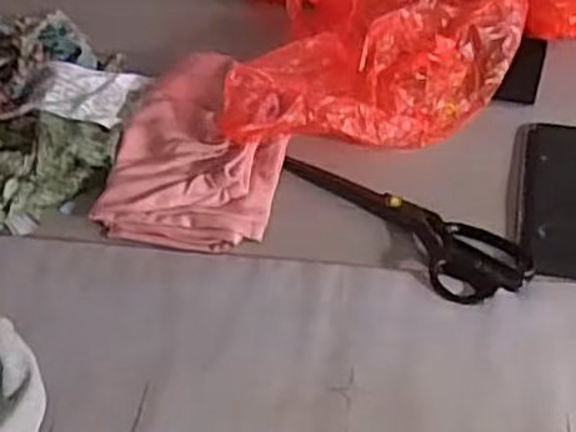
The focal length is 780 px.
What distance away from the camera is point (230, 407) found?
2.084ft

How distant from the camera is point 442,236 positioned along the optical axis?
751mm

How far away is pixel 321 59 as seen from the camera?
88.4 centimetres

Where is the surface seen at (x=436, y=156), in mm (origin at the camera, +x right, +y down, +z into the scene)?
(159, -64, 837)

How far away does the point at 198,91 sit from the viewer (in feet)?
2.995

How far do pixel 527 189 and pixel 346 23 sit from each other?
323mm

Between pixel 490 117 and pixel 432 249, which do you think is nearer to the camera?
pixel 432 249

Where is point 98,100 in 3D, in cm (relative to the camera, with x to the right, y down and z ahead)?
(-22.0, -13.4, 90.9)

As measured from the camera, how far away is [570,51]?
3.191 ft

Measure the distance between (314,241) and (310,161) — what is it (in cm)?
11.1

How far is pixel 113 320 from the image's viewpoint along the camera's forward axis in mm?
701

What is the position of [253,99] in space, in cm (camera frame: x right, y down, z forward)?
(-3.8, -12.6, 84.3)

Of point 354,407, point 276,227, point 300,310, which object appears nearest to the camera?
point 354,407

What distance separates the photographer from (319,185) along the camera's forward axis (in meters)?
0.822

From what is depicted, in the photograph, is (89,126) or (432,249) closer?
(432,249)

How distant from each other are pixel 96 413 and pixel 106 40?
0.693 meters

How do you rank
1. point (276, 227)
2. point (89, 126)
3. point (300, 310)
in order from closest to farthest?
point (300, 310)
point (276, 227)
point (89, 126)

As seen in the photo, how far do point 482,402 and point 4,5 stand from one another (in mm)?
928

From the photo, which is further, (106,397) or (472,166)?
(472,166)

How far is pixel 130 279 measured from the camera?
2.386 feet

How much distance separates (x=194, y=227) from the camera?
0.774 metres

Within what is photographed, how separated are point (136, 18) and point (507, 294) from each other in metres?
0.729

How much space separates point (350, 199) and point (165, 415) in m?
0.294
